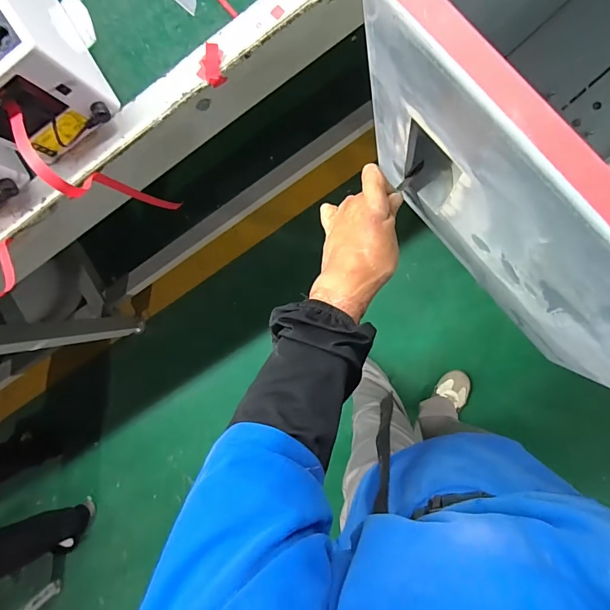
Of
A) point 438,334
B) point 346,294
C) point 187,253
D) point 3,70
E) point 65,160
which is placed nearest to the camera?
point 346,294

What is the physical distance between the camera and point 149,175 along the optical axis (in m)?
0.62

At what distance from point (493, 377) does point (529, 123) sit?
105.8cm

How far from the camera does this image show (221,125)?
61.0 cm

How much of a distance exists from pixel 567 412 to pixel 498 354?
0.22m

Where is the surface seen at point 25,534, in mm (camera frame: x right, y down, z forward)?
(-971, 798, 1443)

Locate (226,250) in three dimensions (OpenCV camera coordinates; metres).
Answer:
(-0.254, -0.180, 1.305)

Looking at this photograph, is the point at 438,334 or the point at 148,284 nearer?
the point at 438,334

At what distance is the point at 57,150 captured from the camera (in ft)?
1.78

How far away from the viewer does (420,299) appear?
112.9 cm

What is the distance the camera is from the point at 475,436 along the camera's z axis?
0.53 meters

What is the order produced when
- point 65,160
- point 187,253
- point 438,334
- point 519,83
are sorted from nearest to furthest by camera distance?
point 519,83 < point 65,160 < point 438,334 < point 187,253

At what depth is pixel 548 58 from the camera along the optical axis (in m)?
0.42

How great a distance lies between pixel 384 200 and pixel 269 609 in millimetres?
315

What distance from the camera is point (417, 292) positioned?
1.13m

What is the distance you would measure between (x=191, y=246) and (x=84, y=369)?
54.9 centimetres

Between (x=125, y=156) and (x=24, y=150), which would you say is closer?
(x=24, y=150)

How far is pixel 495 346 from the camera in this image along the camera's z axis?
42.39 inches

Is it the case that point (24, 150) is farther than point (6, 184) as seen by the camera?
No

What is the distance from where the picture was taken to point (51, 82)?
0.46 meters

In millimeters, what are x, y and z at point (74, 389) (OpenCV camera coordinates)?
(-757, 276, 1349)

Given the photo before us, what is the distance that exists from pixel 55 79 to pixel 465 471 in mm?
640

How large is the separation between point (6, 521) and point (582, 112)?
76.06 inches
